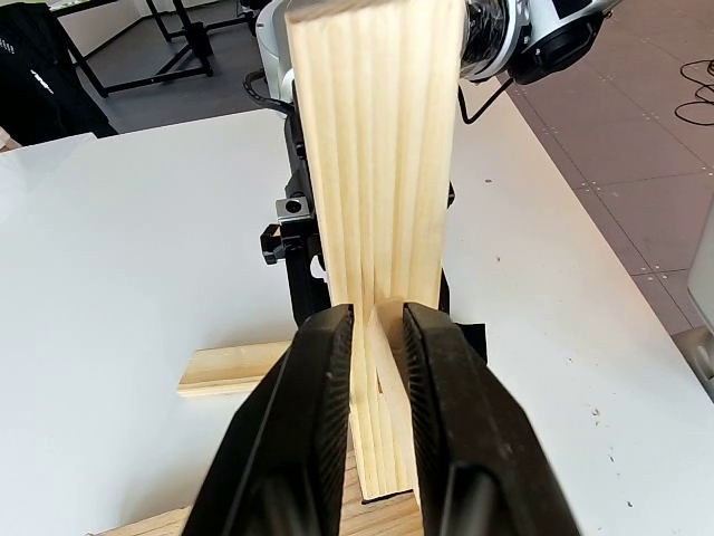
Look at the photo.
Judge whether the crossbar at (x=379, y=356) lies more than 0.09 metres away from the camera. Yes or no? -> yes
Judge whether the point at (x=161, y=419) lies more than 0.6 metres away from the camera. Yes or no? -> no
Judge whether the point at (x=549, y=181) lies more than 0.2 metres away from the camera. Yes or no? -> yes
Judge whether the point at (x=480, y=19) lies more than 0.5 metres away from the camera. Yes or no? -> no
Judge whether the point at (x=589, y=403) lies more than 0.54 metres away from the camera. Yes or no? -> no
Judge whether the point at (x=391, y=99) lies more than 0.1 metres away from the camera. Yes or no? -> no
